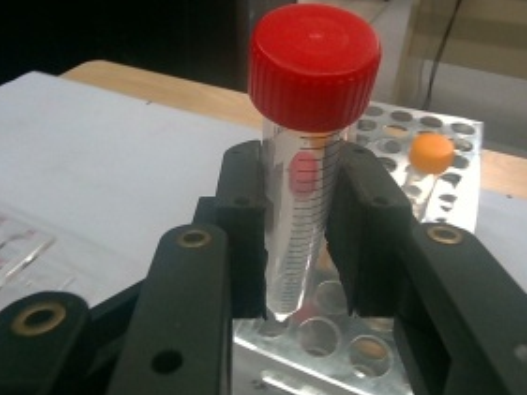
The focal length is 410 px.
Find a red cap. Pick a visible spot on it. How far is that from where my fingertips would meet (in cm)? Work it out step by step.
Where the fingertips would meet: pixel (297, 210), depth ≈ 11.2 cm
Red cap: pixel (314, 45), depth ≈ 5.8 cm
Ahead = object depth - fingertip depth = 5.8 - 11.2 = -5.4 cm
Right of the fingertips ≈ -0.2 cm
Down from the fingertips ≈ -2.8 cm
Straight-line distance = sqrt(ahead^2 + right^2 + down^2) = sqrt((-5.4)^2 + (-0.2)^2 + (-2.8)^2) = 6.1 cm
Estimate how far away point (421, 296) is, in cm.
6.7
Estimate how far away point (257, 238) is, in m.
0.079
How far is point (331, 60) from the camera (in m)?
0.057
